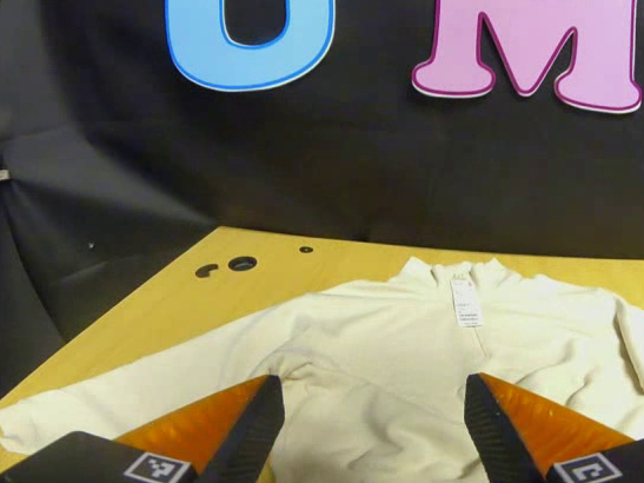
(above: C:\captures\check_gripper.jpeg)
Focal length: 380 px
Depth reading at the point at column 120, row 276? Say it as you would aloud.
eight hundred nineteen millimetres
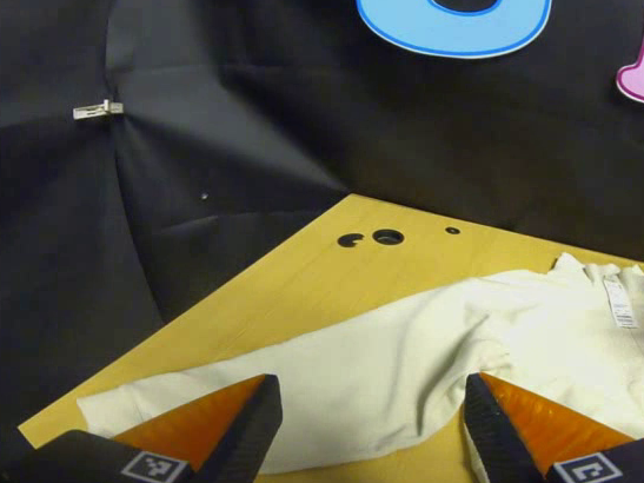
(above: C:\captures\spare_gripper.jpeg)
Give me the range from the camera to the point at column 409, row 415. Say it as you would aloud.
three hundred seventeen millimetres
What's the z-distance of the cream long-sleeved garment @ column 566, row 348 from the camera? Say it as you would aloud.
three hundred seventy-seven millimetres
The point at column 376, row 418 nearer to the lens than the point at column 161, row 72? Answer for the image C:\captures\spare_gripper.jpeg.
yes
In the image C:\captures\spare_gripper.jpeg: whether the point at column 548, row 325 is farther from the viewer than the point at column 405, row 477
yes
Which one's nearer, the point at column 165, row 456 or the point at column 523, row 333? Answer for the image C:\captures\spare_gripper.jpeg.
the point at column 165, row 456
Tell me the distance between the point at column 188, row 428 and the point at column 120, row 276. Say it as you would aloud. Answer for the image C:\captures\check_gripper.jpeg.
eight hundred thirty-eight millimetres
